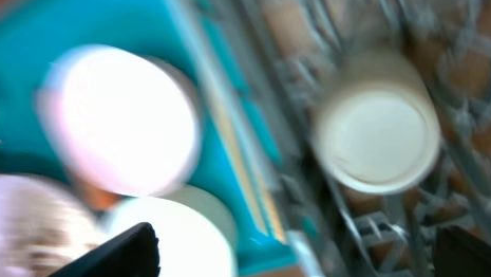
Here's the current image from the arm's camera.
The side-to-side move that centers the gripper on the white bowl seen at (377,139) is thirty-seven millimetres to the right.
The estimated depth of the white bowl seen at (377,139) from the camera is one hundred fifty-nine millimetres.
